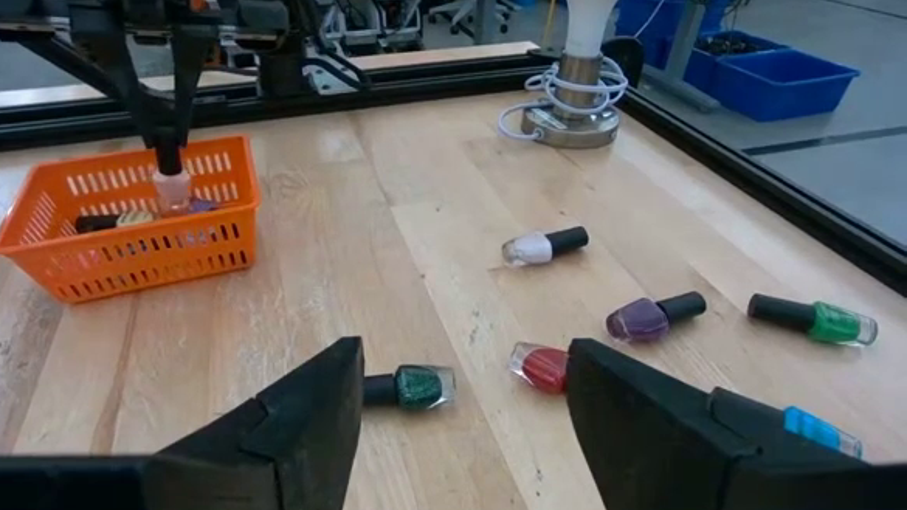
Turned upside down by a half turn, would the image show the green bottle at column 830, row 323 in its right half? no
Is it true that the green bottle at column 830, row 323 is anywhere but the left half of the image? yes
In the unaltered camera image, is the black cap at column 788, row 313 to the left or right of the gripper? right
